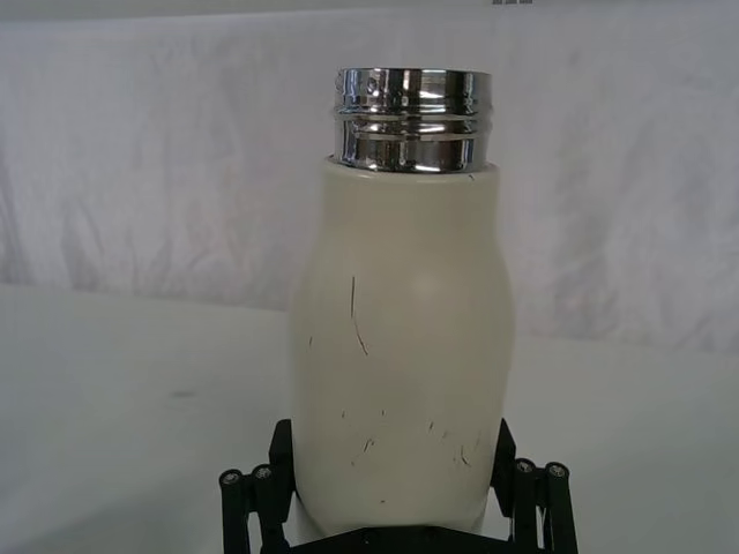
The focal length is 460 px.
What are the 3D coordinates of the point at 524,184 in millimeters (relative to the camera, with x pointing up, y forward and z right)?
(104, 468, 156)

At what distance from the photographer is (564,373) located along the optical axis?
39.5 centimetres

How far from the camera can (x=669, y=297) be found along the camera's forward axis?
1.575 feet

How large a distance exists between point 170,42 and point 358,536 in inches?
21.23

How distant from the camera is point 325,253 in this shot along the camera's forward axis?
0.116m

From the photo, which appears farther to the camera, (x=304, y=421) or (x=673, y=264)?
(x=673, y=264)

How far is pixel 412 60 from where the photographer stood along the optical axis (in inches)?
17.57

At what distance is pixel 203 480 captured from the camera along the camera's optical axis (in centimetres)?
27.9

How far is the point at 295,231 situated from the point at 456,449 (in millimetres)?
439

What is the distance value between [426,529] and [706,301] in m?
0.485

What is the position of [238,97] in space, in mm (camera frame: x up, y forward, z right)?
(204, 495, -148)

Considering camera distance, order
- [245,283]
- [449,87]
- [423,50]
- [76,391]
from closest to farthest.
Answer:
[449,87]
[76,391]
[423,50]
[245,283]

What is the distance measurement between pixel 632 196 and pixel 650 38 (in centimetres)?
14.3

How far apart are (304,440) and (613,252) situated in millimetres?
441

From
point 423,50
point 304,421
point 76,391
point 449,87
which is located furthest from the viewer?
point 423,50

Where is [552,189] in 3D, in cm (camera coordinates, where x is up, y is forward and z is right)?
(9.7, 46.5, 18.3)

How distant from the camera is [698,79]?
0.412m

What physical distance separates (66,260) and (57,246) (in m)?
0.022

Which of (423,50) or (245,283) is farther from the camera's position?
(245,283)

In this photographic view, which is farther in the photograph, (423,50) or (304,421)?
(423,50)

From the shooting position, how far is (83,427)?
324 mm

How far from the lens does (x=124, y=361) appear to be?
406 mm

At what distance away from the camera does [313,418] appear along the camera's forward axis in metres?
0.129
